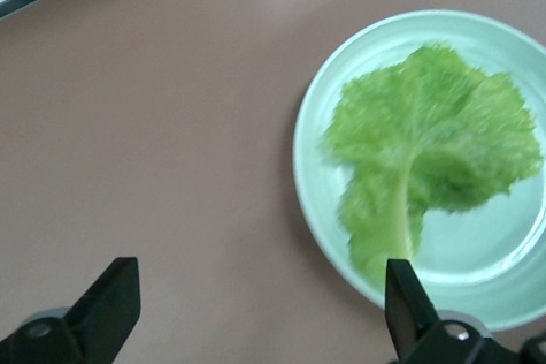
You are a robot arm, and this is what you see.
If you covered the left half of this photo with your hand, would most of the lettuce still be visible?
Answer:
yes
Which side of the lettuce is its near side to the gripper, right or left, as the camera sees it?
Answer:
left
